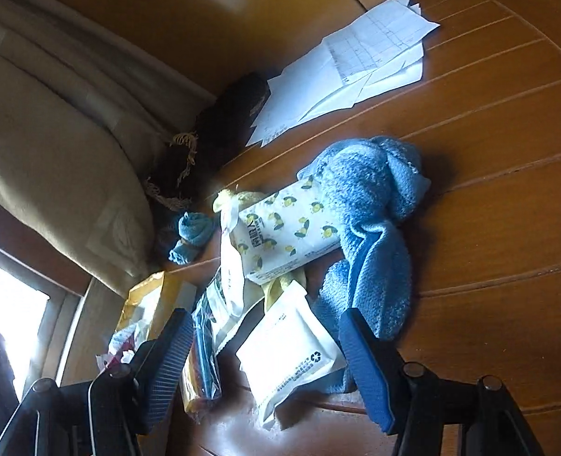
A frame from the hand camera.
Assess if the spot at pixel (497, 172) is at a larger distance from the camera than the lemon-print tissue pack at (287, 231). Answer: No
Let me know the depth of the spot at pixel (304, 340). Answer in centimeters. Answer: About 15 centimeters
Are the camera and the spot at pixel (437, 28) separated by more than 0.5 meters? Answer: No
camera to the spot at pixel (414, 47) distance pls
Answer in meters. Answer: About 0.25 meters
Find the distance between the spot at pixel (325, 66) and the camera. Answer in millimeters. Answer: About 374 millimeters
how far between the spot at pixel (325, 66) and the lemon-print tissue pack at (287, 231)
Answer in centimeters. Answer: About 31 centimeters
